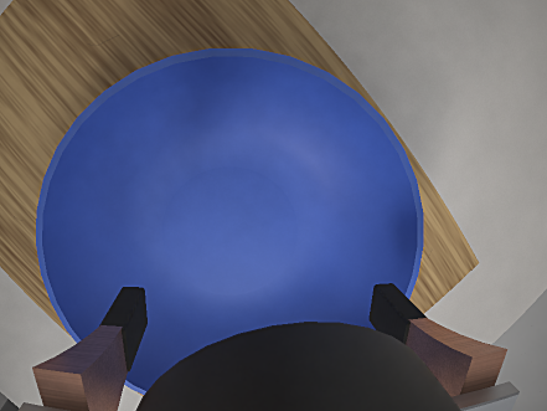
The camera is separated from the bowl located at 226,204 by 17.0 cm.
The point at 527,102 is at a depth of 18.1 cm.
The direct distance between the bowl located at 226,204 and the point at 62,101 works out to 9.2 cm.
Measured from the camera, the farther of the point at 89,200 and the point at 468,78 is the point at 468,78.
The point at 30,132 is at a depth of 15.4 cm.
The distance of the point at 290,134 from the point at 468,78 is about 10.3 cm.
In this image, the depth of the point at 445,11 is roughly 16.3 cm.
